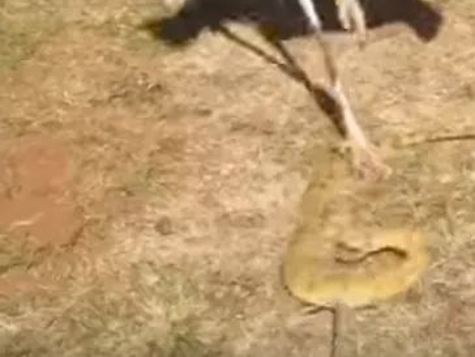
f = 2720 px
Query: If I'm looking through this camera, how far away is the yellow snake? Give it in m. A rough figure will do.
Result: Maybe 3.8 meters.
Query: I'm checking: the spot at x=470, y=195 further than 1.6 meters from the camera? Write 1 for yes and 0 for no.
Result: 1
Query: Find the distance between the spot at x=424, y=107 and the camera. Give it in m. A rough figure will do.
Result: Looks like 4.1 meters.
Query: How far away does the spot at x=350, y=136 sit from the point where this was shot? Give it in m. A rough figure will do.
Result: The camera is 3.9 meters from the spot at x=350, y=136.
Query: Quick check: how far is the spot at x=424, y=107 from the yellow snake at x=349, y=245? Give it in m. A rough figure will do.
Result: That's roughly 0.3 meters.
